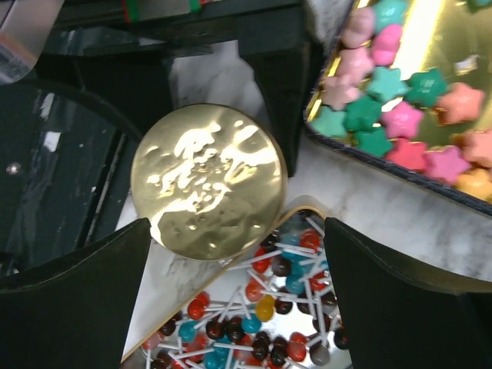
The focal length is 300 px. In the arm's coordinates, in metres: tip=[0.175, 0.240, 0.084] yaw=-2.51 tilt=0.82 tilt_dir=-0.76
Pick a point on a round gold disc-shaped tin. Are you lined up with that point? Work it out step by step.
Round gold disc-shaped tin: pixel (207, 181)
Spot straight below the gripper: (237, 224)
Error right in the picture ~ -0.016 m
Error up in the picture ~ 0.023 m
Picture right, in the arm's axes = (cos(yaw), sin(yaw)) = (cos(-2.51), sin(-2.51)) = (-0.807, -0.590)
Picture up, in the arm's axes = (-sin(yaw), cos(yaw)) = (0.590, -0.807)
Move = error right * picture right + error up * picture up = -0.016 * (-0.807, -0.590) + 0.023 * (0.590, -0.807) = (0.026, -0.009) m
Target = tip + move = (0.175, 0.240) + (0.026, -0.009) = (0.201, 0.231) m
Length of the move = sqrt(0.026**2 + (-0.009)**2) = 0.028 m
Lined up (within 0.02 m)? 0.028 >= 0.02, so no
